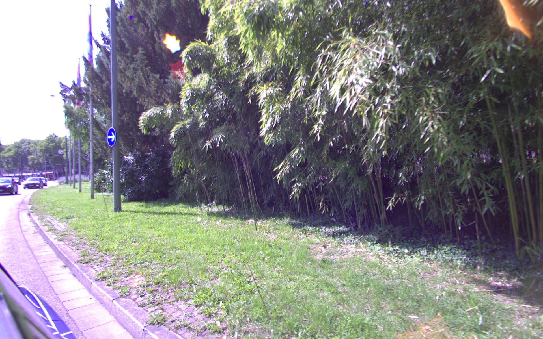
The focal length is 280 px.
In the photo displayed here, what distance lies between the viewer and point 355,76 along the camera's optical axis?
232 centimetres

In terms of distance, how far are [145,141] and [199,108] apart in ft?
17.8

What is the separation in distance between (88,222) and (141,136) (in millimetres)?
5000

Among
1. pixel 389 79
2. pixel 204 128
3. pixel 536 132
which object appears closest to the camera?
pixel 389 79

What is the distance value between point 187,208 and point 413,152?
296 inches

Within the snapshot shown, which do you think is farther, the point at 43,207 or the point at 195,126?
the point at 43,207

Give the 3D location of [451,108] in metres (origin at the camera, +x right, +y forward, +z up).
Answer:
(1.85, 2.83, 0.59)

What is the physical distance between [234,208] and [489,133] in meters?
6.29

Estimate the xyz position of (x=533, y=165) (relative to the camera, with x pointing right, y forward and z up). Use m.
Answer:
(3.32, 3.52, 0.03)

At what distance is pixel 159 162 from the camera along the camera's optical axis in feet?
38.6

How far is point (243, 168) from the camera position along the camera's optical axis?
771 centimetres

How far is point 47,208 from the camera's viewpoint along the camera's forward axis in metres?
11.0

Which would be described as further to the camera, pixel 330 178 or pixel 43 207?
pixel 43 207

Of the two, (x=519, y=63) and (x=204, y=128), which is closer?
(x=519, y=63)

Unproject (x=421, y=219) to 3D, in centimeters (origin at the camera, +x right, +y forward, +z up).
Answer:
(343, 629, -109)

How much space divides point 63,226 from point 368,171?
754 centimetres

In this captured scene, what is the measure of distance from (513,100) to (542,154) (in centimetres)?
73

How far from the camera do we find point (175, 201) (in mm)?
11736

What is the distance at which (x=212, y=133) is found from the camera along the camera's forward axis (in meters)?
8.01

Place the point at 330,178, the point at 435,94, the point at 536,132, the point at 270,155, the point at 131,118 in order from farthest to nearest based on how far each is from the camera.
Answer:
1. the point at 131,118
2. the point at 270,155
3. the point at 330,178
4. the point at 536,132
5. the point at 435,94

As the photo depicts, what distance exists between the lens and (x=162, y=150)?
12.2 meters

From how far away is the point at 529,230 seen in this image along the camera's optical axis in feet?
14.5

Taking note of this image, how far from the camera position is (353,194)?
16.8ft
